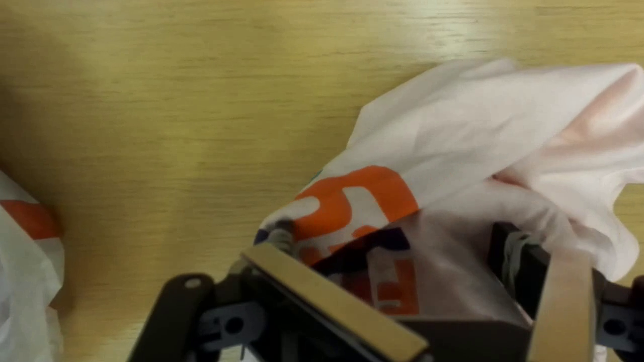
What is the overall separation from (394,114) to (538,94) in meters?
0.057

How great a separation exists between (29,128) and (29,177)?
28 millimetres

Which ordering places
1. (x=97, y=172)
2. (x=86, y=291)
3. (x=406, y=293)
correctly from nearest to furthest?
(x=406, y=293)
(x=97, y=172)
(x=86, y=291)

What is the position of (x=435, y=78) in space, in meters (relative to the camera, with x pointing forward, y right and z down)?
(0.169, 0.051, -0.048)

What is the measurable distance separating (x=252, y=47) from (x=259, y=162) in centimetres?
6.1

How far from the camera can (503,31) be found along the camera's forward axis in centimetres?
19.2

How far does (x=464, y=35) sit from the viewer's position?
191 millimetres

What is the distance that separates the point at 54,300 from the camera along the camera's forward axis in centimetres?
22.9

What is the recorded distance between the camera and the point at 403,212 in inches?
5.81

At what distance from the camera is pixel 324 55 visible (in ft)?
0.628

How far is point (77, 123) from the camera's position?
197 mm

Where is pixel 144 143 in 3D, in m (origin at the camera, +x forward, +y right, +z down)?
(0.201, -0.098, -0.022)

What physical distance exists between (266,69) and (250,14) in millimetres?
27

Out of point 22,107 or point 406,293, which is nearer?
point 406,293

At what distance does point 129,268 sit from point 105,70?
11.5 cm

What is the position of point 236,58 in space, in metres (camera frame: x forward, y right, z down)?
(0.190, -0.045, -0.064)

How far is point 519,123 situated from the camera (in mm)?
149

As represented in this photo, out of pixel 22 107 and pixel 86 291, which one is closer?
pixel 22 107

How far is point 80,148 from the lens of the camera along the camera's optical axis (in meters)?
0.201

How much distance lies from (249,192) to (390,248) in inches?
3.61

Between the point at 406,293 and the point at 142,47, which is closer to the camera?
the point at 406,293

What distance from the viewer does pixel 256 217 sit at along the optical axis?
217 millimetres

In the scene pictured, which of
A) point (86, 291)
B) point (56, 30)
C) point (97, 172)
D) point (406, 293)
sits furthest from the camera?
point (86, 291)
